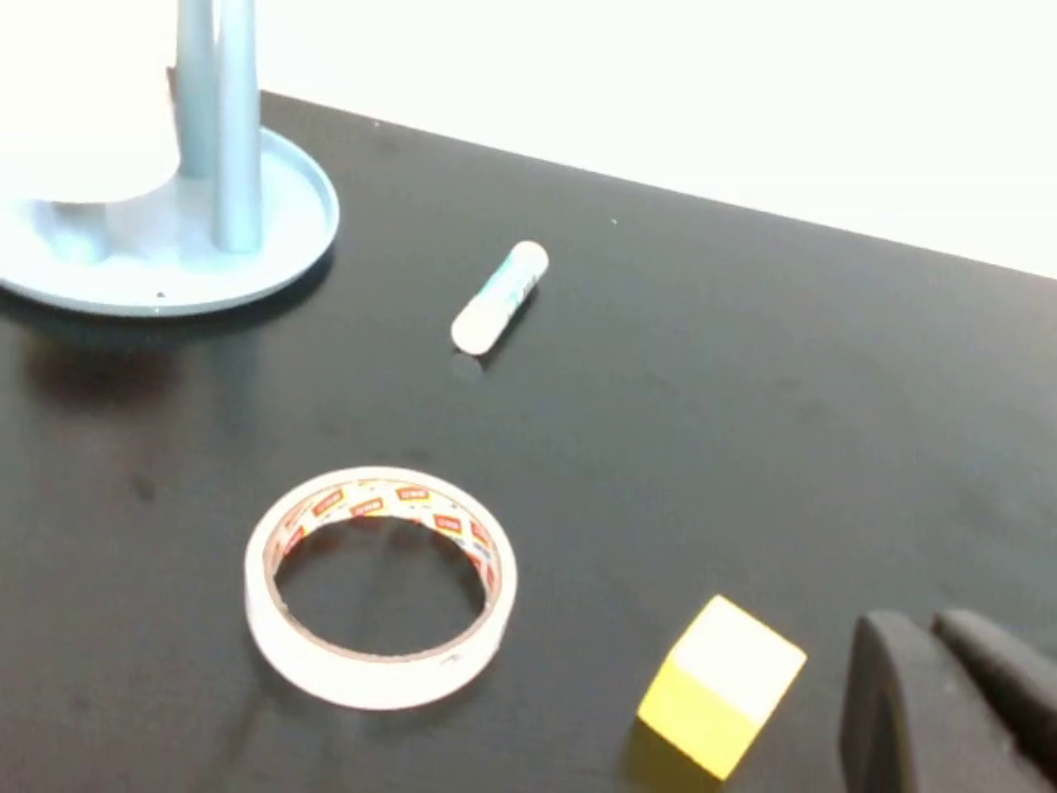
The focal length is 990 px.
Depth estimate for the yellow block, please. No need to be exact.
30 cm
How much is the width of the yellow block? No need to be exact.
3 cm
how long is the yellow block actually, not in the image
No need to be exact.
5 cm
